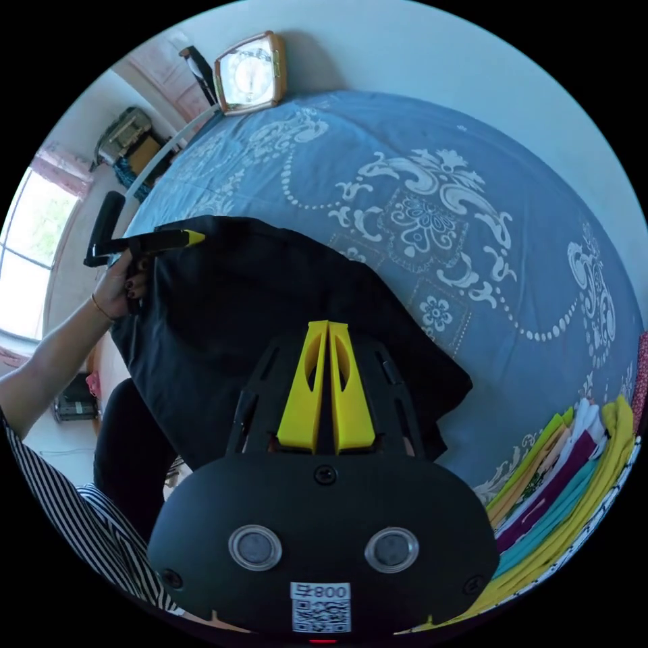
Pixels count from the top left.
Query: how far away is the surface at (285, 214) from the camera in this shot
Result: About 29 cm.
Query: Taking depth into account, what's the distance between the surface at (410, 291) and the surface at (491, 399)?
Result: About 18 cm.
Query: From where this photo was taken, how far away is the surface at (480, 314)?
Result: About 20 cm.
Query: depth from camera for the surface at (441, 202)
Result: About 23 cm.
